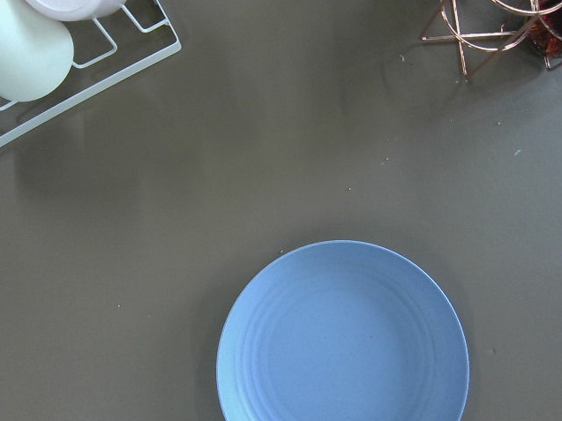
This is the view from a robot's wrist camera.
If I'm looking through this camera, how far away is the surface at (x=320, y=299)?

Around 39.6 cm.

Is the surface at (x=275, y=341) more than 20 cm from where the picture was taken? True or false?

True.

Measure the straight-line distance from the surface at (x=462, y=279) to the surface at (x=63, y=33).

Around 40.9 cm.

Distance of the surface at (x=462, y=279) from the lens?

Around 40.4 cm.

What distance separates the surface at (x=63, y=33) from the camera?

Around 30.9 cm.

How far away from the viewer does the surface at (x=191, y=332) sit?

Around 39.2 cm.

